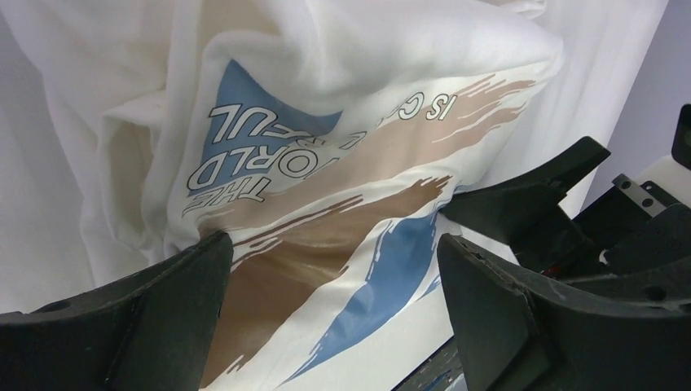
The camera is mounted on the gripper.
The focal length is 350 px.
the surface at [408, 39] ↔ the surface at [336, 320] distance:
12cm
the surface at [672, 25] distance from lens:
52cm
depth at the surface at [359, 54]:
11cm
